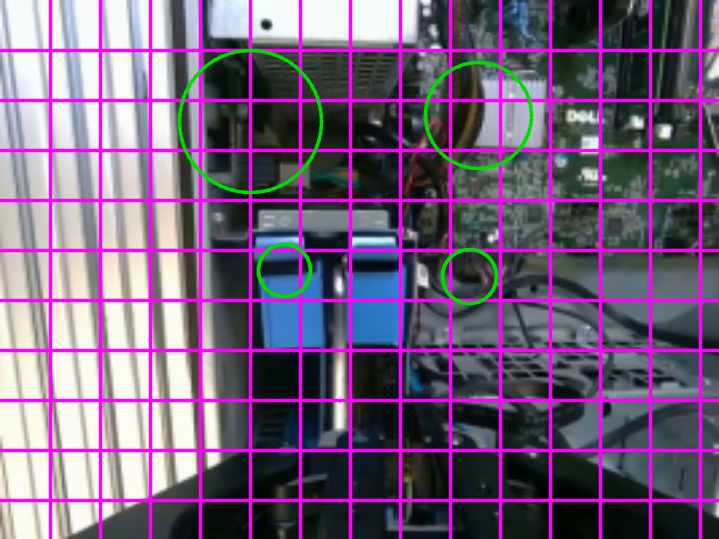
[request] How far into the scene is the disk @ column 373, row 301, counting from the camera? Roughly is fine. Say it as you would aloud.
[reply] Fifteen centimetres
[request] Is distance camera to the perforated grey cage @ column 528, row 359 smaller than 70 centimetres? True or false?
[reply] True
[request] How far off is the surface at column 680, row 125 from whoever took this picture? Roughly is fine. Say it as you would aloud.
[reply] Twenty-nine centimetres
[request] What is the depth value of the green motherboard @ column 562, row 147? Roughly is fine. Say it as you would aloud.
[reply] Twenty-nine centimetres
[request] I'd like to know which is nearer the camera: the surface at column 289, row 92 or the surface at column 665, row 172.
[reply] The surface at column 289, row 92
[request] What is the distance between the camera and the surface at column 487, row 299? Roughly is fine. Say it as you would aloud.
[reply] Twenty-eight centimetres
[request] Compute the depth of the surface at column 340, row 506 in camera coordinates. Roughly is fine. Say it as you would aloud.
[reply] Seven centimetres
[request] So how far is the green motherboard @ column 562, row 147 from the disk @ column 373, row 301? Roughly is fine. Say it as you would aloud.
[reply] Twenty-one centimetres
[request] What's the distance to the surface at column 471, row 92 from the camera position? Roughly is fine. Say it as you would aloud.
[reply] Twenty-one centimetres
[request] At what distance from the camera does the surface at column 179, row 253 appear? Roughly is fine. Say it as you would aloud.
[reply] Thirty-one centimetres
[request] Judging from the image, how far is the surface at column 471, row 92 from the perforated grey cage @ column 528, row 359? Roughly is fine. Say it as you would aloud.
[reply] Seventeen centimetres
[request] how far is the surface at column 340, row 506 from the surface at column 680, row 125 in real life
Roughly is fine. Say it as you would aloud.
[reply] Thirty-three centimetres
